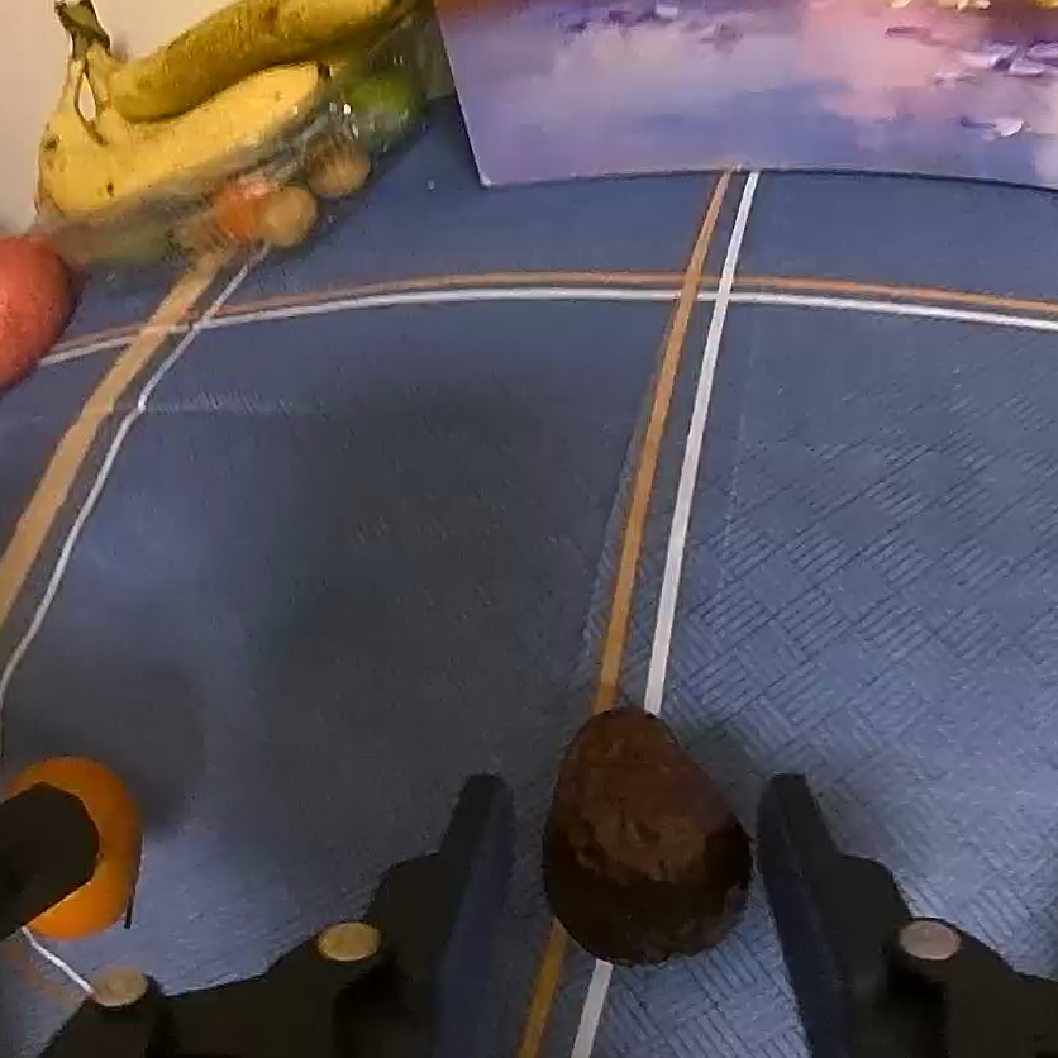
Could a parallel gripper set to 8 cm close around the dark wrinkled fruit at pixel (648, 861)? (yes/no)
Yes
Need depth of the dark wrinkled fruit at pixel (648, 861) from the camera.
114 mm
